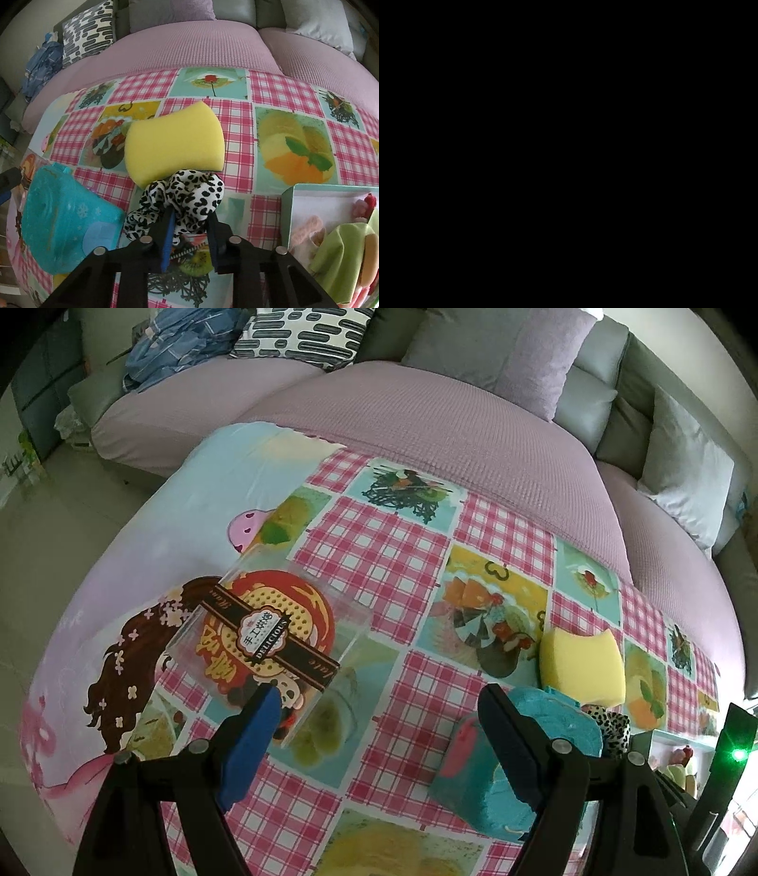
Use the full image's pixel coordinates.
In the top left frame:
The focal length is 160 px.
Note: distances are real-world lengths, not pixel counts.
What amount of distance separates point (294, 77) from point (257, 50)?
0.378ft

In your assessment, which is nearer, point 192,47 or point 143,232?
point 143,232

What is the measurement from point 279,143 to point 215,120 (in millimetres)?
79

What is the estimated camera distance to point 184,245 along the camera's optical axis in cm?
12.0

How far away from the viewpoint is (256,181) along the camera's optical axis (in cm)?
13.8

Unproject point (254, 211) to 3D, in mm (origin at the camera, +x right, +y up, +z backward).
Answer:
(60, -51, -125)

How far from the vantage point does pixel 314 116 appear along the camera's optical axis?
164 millimetres

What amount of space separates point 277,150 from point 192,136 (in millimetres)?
94

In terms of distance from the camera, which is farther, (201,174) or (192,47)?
(192,47)

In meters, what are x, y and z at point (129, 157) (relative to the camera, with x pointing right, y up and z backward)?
(-0.057, -0.002, -0.140)

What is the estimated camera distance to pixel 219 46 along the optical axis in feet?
1.009

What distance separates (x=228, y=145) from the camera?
0.162 m

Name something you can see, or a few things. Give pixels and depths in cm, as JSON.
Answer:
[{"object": "pale green box", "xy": [289, 214], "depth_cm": 9.1}, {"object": "yellow sponge", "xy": [176, 143], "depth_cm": 13.7}, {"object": "black-and-white spotted scrunchie", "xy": [186, 194], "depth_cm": 10.6}, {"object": "checked pink tablecloth", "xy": [238, 133], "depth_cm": 16.8}]

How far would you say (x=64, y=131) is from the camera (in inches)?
9.54

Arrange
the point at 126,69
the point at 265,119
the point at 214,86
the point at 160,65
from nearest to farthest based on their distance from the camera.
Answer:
the point at 265,119 < the point at 214,86 < the point at 160,65 < the point at 126,69

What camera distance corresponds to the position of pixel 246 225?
12.0 centimetres

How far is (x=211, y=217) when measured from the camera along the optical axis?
96mm

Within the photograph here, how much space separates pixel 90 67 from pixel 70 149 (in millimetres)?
421
